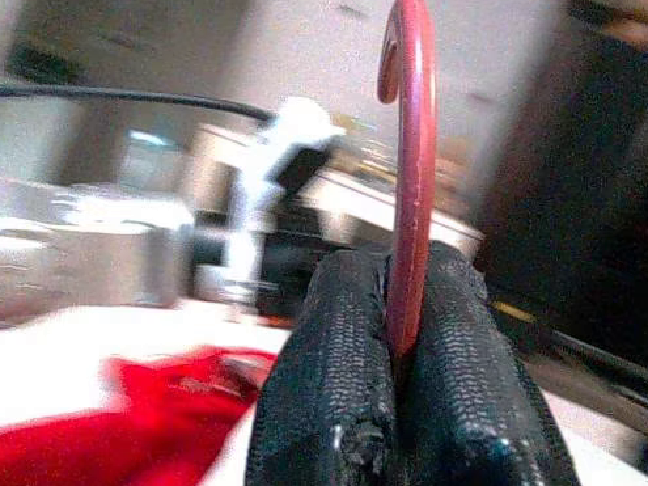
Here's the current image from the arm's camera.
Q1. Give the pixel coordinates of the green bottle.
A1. not in the image

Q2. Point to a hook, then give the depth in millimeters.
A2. (x=402, y=101), 65 mm

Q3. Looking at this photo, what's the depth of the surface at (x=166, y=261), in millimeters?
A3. 273

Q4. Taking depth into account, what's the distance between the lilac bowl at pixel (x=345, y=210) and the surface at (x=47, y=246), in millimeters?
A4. no lilac bowl in view

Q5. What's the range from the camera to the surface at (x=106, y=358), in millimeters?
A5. 470

